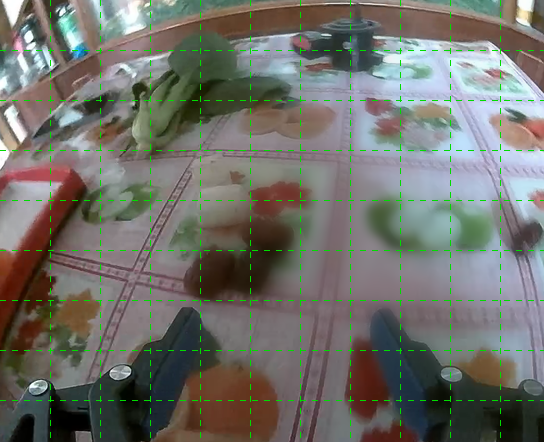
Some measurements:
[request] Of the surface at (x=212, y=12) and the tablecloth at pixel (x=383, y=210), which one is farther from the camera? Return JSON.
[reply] {"answer": "surface at (x=212, y=12)"}
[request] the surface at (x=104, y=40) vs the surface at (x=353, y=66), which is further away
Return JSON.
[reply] {"answer": "surface at (x=104, y=40)"}
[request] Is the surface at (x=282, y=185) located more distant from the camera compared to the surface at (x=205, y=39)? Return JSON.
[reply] {"answer": false}
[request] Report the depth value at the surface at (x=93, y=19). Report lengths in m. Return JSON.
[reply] {"answer_m": 1.008}
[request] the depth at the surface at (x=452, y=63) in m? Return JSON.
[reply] {"answer_m": 0.313}
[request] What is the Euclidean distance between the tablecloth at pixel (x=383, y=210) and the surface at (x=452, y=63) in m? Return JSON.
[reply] {"answer_m": 0.292}
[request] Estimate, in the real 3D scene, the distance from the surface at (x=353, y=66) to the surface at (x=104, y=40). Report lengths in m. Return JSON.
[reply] {"answer_m": 1.351}
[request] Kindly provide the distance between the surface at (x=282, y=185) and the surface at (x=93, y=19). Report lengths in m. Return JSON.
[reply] {"answer_m": 1.489}
